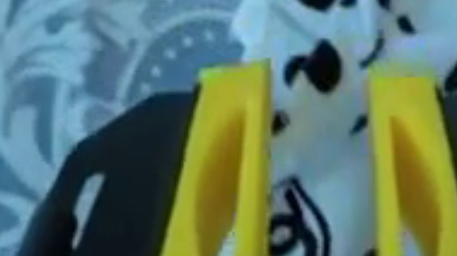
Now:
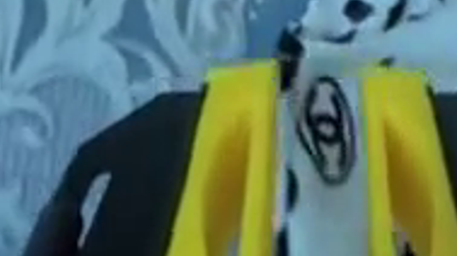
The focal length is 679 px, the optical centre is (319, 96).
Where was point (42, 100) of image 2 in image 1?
out of view
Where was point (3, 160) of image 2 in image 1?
out of view
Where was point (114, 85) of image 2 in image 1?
out of view
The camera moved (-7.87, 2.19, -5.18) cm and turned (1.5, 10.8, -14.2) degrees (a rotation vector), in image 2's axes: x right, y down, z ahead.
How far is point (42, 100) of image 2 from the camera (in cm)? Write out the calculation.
Match in image 1: out of view, so can't triangulate
Depth by eye ≈ 19.5 cm
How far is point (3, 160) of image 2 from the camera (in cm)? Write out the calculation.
Match in image 1: out of view, so can't triangulate
Depth by eye ≈ 18.2 cm
